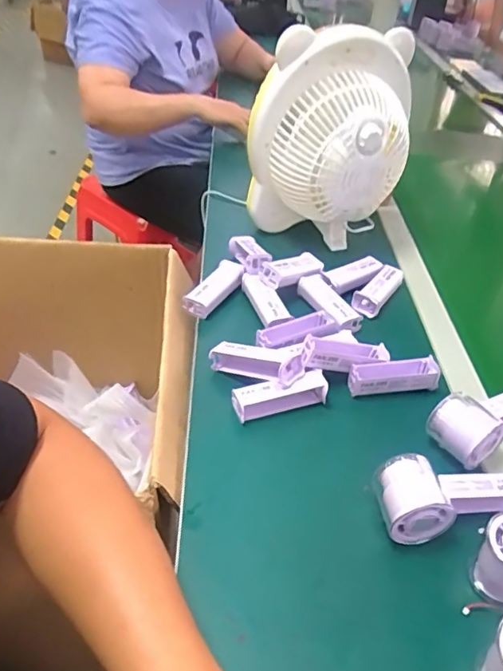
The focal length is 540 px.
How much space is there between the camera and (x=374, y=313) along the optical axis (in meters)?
0.717

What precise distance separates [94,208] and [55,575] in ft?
4.596

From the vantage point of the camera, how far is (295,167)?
76.7 centimetres

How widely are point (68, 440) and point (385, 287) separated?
0.486 metres

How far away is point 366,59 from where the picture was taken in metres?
0.765

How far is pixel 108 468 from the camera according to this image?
38.8cm

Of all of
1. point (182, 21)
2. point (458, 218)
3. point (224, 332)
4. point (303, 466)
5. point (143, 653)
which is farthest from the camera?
point (458, 218)

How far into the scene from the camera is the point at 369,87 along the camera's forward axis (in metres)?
0.753

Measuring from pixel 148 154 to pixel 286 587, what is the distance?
1.225 metres

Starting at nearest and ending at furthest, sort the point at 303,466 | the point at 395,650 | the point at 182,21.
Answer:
the point at 395,650
the point at 303,466
the point at 182,21

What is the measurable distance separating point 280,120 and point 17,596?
0.652 m

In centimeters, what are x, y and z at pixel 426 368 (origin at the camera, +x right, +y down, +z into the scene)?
(20.0, 3.8, 60.1)

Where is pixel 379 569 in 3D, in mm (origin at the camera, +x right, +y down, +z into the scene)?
(111, 203, 447)

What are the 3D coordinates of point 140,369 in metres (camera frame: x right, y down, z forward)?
(-0.178, 0.058, 0.885)

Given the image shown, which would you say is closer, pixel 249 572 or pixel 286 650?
pixel 286 650

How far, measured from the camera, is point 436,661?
37.9 centimetres

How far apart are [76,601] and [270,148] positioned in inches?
25.04

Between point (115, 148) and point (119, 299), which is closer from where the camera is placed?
point (119, 299)

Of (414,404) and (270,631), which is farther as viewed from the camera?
(414,404)

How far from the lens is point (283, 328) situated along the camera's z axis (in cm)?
64.5

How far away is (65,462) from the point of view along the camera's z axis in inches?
14.87

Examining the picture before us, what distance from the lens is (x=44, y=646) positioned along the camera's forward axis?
491 millimetres

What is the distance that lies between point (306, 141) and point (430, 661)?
63.7cm
